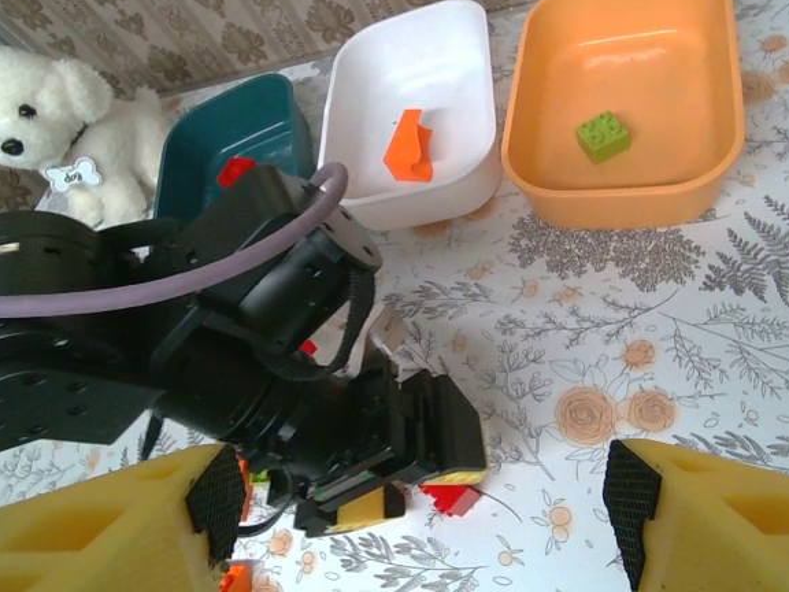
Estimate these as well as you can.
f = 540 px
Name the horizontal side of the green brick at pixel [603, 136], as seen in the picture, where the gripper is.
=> left
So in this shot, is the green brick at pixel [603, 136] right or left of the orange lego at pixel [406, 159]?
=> right
